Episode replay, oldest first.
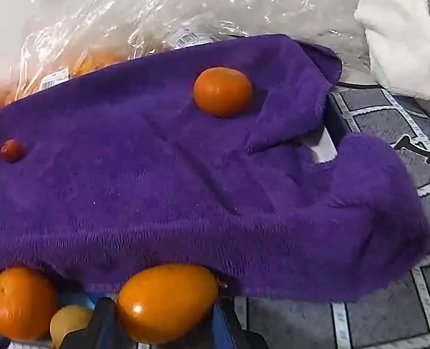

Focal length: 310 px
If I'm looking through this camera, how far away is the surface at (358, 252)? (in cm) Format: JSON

{"estimate_cm": 10.4}

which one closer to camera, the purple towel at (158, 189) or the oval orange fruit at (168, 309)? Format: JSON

{"estimate": "oval orange fruit"}

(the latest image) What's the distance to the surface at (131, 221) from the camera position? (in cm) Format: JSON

{"estimate_cm": 16.1}

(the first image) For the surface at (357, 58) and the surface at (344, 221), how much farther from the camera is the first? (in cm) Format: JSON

{"estimate_cm": 17.5}

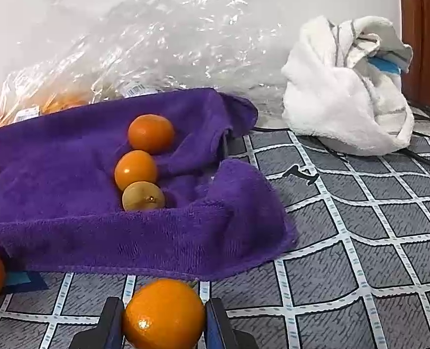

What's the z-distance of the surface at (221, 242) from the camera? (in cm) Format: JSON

{"estimate_cm": 15.6}

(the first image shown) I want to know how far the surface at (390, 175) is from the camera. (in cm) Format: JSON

{"estimate_cm": 10.8}

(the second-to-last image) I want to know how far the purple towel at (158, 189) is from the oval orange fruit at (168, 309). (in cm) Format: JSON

{"estimate_cm": 8.6}

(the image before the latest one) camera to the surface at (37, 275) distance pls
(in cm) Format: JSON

{"estimate_cm": 12.4}

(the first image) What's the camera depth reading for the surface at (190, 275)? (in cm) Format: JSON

{"estimate_cm": 11.2}

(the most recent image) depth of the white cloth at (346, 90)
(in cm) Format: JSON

{"estimate_cm": 23.3}

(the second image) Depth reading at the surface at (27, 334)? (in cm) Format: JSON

{"estimate_cm": 12.9}

